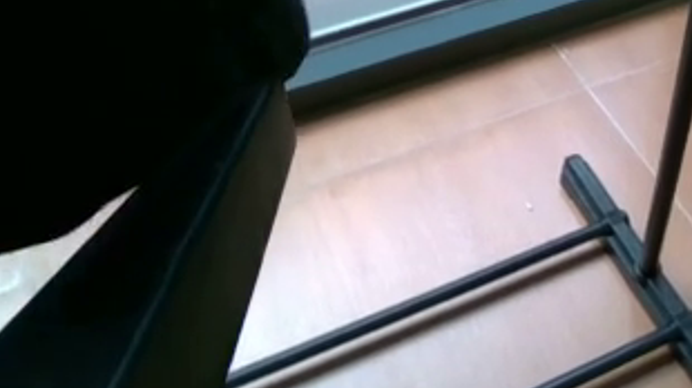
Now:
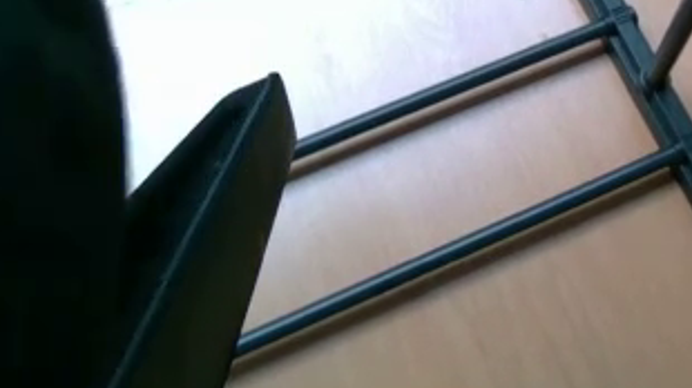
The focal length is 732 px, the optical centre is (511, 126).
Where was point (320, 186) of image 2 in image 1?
[354, 374]
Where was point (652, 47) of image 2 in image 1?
[641, 238]
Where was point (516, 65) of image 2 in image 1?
[527, 263]
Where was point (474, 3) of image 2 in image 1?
[490, 216]
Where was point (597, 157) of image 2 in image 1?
[602, 341]
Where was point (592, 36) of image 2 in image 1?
[591, 236]
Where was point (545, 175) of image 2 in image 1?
[557, 358]
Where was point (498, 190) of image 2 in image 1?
[515, 373]
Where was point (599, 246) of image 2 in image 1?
out of view
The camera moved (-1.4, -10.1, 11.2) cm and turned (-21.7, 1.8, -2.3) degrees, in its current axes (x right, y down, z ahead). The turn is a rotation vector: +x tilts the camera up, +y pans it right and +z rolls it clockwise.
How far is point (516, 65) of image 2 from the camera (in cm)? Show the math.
Same point in image 1: (527, 263)
Lens distortion: small
Corrected for the turn = (527, 263) rotated by (21.7, -1.8, 2.3) degrees = (504, -17)
Disparity in y = -17 - 65 = -82 px
Pixels from centre = -17 - 126 = -143 px
Depth = (focal length * move down - pixels from centre * move ahead) / disparity = (732 * (-10.1) - (-143) * 11.2) / (-82) = (-7393.2 - (-1601.6)) / (-82) = -5791.6 / (-82) = 70.6 cm
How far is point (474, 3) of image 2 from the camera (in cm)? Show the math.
Same point in image 1: (490, 216)
Lens distortion: small
Corrected for the turn = (490, 216) rotated by (21.7, -1.8, 2.3) degrees = (468, -67)
Disparity in y = -67 - 3 = -70 px
Pixels from centre = -67 - 126 = -193 px
Depth = (focal length * move down - pixels from centre * move ahead) / disparity = (732 * (-10.1) - (-193) * 11.2) / (-70) = (-7393.2 - (-2161.6)) / (-70) = -5231.6 / (-70) = 74.7 cm
